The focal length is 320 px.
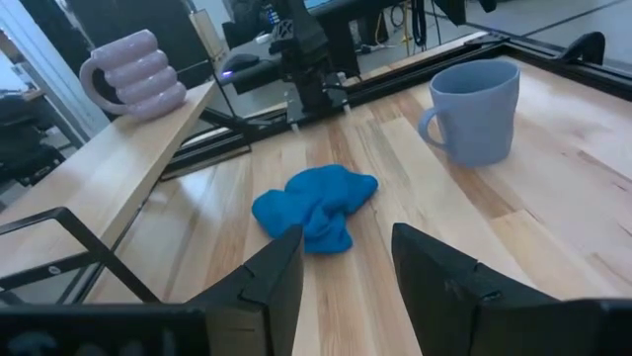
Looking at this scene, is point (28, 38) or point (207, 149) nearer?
point (207, 149)

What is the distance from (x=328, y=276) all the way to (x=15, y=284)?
24.6 centimetres

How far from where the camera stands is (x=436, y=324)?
0.242 ft

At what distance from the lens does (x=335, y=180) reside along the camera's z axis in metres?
0.392

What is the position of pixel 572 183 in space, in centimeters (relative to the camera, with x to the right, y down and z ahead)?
(24.9, 0.4, 30.9)

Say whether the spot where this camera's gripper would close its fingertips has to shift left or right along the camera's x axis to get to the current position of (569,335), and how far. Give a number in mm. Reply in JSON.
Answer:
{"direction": "right", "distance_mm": 21}

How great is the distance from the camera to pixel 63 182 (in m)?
0.361

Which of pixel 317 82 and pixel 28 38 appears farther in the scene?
pixel 28 38

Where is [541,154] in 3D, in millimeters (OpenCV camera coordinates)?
(251, -28, 354)

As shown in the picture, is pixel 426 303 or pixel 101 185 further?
pixel 101 185

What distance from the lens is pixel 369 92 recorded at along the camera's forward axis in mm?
626

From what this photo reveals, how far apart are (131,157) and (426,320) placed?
362 millimetres

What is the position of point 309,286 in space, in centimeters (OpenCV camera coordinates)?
(-0.7, 10.6, 31.7)

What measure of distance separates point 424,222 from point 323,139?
0.278 metres

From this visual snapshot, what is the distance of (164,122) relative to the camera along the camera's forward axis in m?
0.427

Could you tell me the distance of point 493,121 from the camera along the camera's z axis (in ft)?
1.086

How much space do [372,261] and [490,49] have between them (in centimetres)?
50.8

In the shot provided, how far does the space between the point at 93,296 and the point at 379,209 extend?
0.395m

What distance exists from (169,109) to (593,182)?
50.9 centimetres

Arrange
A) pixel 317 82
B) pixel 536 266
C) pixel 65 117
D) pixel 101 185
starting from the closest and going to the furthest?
pixel 536 266
pixel 101 185
pixel 317 82
pixel 65 117

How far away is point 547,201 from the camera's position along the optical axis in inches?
11.90

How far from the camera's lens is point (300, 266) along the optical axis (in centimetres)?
9.1

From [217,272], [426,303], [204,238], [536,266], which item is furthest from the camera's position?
[204,238]

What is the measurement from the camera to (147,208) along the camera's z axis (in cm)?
58.2

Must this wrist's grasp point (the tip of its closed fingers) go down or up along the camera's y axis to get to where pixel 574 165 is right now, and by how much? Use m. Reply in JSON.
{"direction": "up", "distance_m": 0.033}

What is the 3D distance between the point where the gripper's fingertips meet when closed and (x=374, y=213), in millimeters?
268

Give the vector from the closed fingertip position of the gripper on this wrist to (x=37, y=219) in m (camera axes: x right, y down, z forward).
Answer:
(-0.188, 0.007, 0.092)
